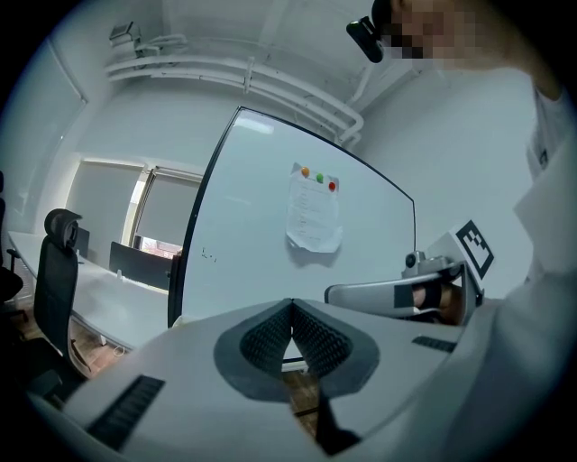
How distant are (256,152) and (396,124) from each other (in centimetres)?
183.3

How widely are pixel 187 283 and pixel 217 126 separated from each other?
4.681 feet

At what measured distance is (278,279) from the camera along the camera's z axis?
392mm

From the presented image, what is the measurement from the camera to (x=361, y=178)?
574 mm

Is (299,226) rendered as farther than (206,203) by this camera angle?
Yes

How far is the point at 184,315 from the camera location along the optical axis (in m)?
0.285

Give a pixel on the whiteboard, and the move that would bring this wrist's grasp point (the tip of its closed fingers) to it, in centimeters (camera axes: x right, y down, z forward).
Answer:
(262, 225), offset (-8.5, -7.1, 28.1)

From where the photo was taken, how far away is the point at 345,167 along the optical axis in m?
0.541

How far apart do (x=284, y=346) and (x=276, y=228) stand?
330mm

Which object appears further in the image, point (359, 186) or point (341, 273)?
point (359, 186)

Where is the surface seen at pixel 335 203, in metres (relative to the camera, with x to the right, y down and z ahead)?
(0.175, -0.104, 0.492)

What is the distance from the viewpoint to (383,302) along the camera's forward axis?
92 millimetres

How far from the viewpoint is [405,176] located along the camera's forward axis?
3.409 feet

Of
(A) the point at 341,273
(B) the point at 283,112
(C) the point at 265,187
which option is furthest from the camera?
(B) the point at 283,112

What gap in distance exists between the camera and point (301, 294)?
0.413 m

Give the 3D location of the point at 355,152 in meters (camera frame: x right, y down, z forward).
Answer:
(0.919, -1.083, 1.626)

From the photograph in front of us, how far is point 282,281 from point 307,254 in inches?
4.52

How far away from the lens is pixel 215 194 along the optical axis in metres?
0.351
